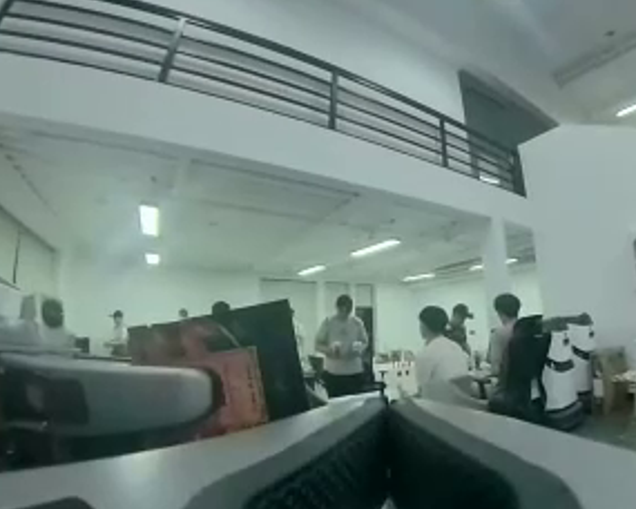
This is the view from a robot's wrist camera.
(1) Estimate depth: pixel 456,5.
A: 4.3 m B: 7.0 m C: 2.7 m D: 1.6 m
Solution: A
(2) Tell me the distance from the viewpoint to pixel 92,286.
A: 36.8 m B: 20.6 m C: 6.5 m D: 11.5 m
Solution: C
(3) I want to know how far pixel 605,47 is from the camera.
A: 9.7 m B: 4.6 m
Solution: B
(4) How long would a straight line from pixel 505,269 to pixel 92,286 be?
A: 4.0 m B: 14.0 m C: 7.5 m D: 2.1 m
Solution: C
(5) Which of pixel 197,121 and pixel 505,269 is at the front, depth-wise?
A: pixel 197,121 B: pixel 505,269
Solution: A
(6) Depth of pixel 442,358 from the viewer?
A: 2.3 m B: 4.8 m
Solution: A
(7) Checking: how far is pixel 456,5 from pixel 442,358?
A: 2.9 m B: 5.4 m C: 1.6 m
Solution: B
